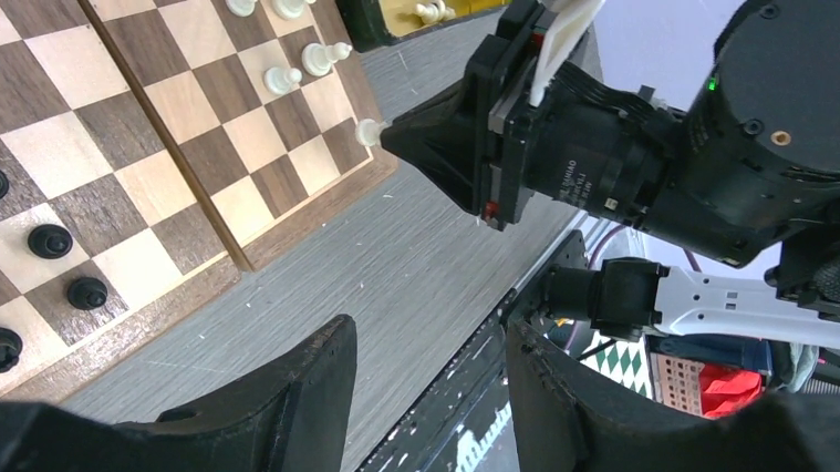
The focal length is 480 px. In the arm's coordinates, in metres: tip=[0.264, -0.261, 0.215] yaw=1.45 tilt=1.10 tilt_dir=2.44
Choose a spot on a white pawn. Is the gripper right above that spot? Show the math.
White pawn: pixel (321, 55)
Spot straight below the gripper: (203, 293)
Offset right in the image ~ 0.067 m
Offset up in the image ~ 0.146 m
Image right, in the arm's axes = (cos(yaw), sin(yaw)) = (cos(1.45), sin(1.45)) = (0.121, 0.993)
Image up, in the arm's axes = (-sin(yaw), cos(yaw)) = (-0.993, 0.121)
Move = offset right * image right + offset up * image up = 0.067 * (0.121, 0.993) + 0.146 * (-0.993, 0.121) = (-0.137, 0.084) m
New position = tip + move = (0.264, -0.261) + (-0.137, 0.084) = (0.127, -0.177) m
Distance to move = sqrt((-0.137)**2 + 0.084**2) = 0.161 m
Lined up (within 0.02 m)? 0.161 >= 0.02, so no
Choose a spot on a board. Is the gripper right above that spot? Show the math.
Board: pixel (60, 130)
Spot straight below the gripper: (203, 293)
Offset right in the image ~ -0.065 m
Offset up in the image ~ 0.078 m
Image right, in the arm's axes = (cos(yaw), sin(yaw)) = (cos(1.45), sin(1.45)) = (0.121, 0.993)
Image up, in the arm's axes = (-sin(yaw), cos(yaw)) = (-0.993, 0.121)
Move = offset right * image right + offset up * image up = -0.065 * (0.121, 0.993) + 0.078 * (-0.993, 0.121) = (-0.085, -0.055) m
New position = tip + move = (0.264, -0.261) + (-0.085, -0.055) = (0.179, -0.316) m
Distance to move = sqrt((-0.085)**2 + (-0.055)**2) = 0.101 m
Lined up (within 0.02 m)? 0.101 >= 0.02, so no
